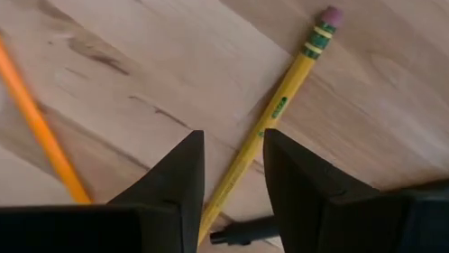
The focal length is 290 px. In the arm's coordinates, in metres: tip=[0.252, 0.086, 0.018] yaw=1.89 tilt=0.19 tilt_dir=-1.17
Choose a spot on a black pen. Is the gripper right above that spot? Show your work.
Black pen: pixel (240, 234)
Spot straight below the gripper: (239, 109)
Error right in the image ≈ 0.004 m
Error up in the image ≈ -0.071 m
Image right, in the arm's axes = (cos(yaw), sin(yaw)) = (cos(1.89), sin(1.89)) = (-0.314, 0.949)
Image up, in the arm's axes = (-sin(yaw), cos(yaw)) = (-0.949, -0.314)
Move = error right × image right + error up × image up = 0.004 × (-0.314, 0.949) + (-0.071) × (-0.949, -0.314) = (0.066, 0.026) m
New position = tip + move = (0.252, 0.086) + (0.066, 0.026) = (0.318, 0.112) m
Distance to move = √(0.066² + 0.026²) = 0.071 m
Lined up (within 0.02 m)? 0.071 ≥ 0.02, so no
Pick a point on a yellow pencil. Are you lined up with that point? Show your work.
Yellow pencil: pixel (280, 99)
Spot straight below the gripper: (239, 109)
Error right in the image ≈ 0.018 m
Error up in the image ≈ 0.007 m
Image right, in the arm's axes = (cos(yaw), sin(yaw)) = (cos(1.89), sin(1.89)) = (-0.314, 0.949)
Image up, in the arm's axes = (-sin(yaw), cos(yaw)) = (-0.949, -0.314)
Move = error right × image right + error up × image up = 0.018 × (-0.314, 0.949) + 0.007 × (-0.949, -0.314) = (-0.012, 0.015) m
New position = tip + move = (0.252, 0.086) + (-0.012, 0.015) = (0.240, 0.101) m
Distance to move = √((-0.012)² + 0.015²) = 0.019 m
Lined up (within 0.02 m)? 0.019 < 0.02, so yes
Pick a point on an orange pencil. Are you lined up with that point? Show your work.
Orange pencil: pixel (29, 108)
Spot straight below the gripper: (239, 109)
Error right in the image ≈ -0.104 m
Error up in the image ≈ -0.006 m
Image right, in the arm's axes = (cos(yaw), sin(yaw)) = (cos(1.89), sin(1.89)) = (-0.314, 0.949)
Image up, in the arm's axes = (-sin(yaw), cos(yaw)) = (-0.949, -0.314)
Move = error right × image right + error up × image up = -0.104 × (-0.314, 0.949) + (-0.006) × (-0.949, -0.314) = (0.038, -0.097) m
New position = tip + move = (0.252, 0.086) + (0.038, -0.097) = (0.290, -0.011) m
Distance to move = √(0.038² + (-0.097)²) = 0.104 m
Lined up (within 0.02 m)? 0.104 ≥ 0.02, so no
